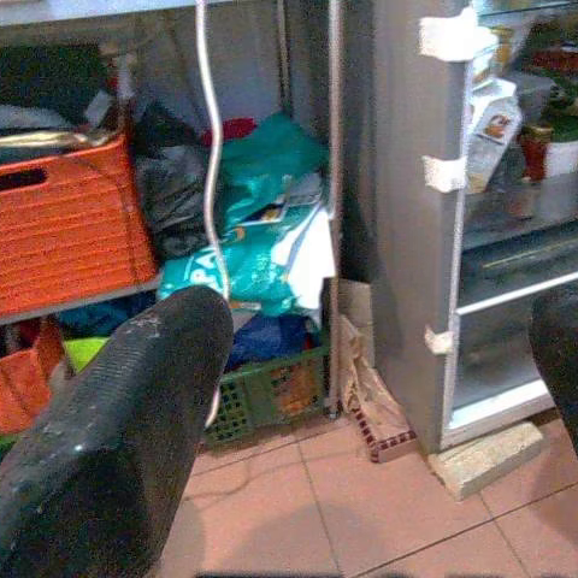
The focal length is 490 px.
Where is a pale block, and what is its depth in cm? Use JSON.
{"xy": [484, 455], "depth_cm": 87.2}
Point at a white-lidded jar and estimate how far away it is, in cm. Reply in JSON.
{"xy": [561, 141], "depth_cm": 76.7}
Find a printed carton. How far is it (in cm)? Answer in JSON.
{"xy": [493, 119], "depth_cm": 68.3}
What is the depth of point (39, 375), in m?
0.677
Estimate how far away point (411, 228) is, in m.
0.659
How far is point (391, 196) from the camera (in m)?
0.686
